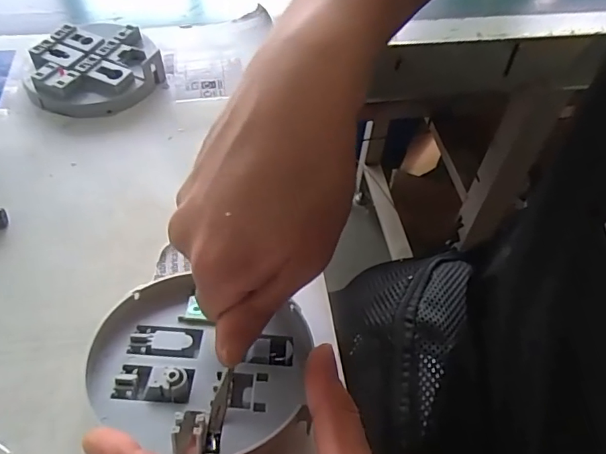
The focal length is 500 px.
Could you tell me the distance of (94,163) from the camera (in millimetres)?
347

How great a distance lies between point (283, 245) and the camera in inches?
8.00

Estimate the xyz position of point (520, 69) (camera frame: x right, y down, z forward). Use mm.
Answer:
(214, -155, 496)

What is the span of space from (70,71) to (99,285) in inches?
7.13

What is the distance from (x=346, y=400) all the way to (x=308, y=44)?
150mm

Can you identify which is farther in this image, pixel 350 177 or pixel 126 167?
pixel 126 167

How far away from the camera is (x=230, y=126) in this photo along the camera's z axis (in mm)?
209

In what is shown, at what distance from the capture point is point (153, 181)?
339 millimetres

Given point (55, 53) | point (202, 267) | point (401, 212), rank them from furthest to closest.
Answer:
point (401, 212)
point (55, 53)
point (202, 267)

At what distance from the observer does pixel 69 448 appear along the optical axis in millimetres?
235

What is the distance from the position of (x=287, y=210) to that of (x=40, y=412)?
0.16m

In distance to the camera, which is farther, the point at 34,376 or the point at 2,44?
the point at 2,44

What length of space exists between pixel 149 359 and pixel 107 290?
0.07 meters

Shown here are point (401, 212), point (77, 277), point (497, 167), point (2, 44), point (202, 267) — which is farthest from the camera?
point (401, 212)

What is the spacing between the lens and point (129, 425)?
0.22m

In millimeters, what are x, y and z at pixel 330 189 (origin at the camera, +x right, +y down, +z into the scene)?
(11, -15, 204)

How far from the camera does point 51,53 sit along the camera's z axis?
1.261 feet

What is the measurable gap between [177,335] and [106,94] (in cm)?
21.0

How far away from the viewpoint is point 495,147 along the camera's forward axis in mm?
623

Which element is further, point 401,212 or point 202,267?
point 401,212

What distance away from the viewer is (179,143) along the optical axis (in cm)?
36.3

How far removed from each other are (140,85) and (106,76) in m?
0.03

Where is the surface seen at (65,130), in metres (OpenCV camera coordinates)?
(-0.174, -0.071, 0.363)
